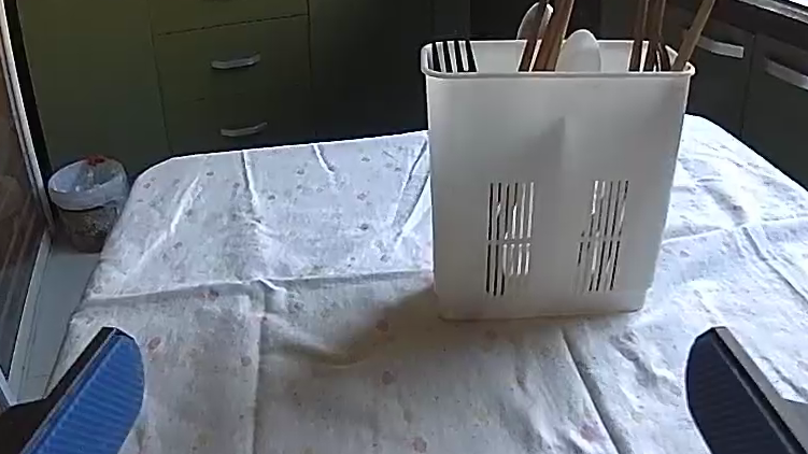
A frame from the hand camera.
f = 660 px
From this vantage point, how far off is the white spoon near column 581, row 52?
37.1 cm.

